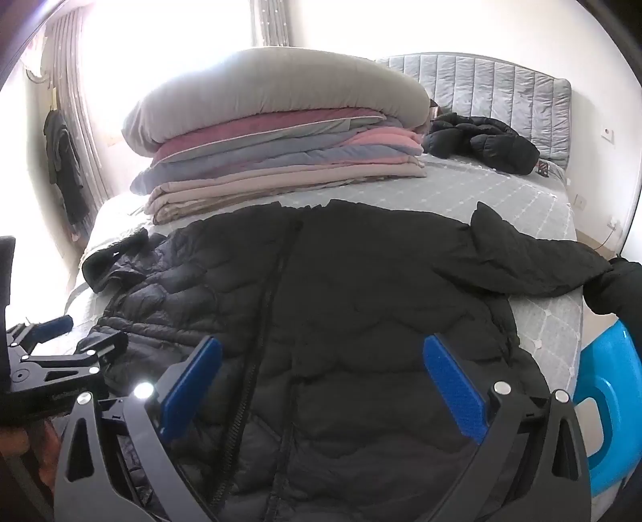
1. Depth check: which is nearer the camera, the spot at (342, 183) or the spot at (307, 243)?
spot at (307, 243)
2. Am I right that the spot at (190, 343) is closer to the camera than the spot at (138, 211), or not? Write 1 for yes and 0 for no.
1
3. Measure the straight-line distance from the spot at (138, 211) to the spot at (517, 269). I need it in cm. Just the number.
108.5
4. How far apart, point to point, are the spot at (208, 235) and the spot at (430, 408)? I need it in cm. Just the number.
44.9
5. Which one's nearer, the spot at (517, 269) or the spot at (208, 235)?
spot at (517, 269)
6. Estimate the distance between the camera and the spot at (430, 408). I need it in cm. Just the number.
16.4
